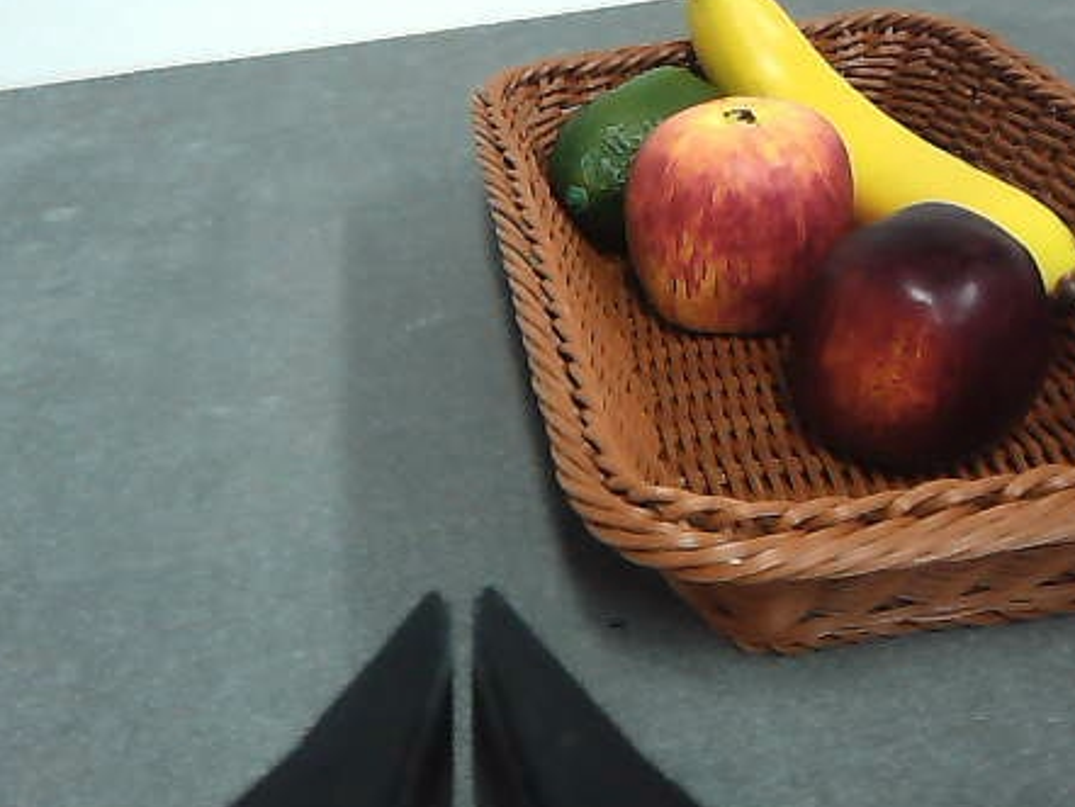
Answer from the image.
If one arm comes in from the left edge of the photo and another from the right, which arm is farther from the plum, right or left?
A: right B: left

B

To bring the red-orange fruit at pixel (x=738, y=215) horizontally closer to the plum, is moving it leftward in the image the wrong way?
A: yes B: no

A

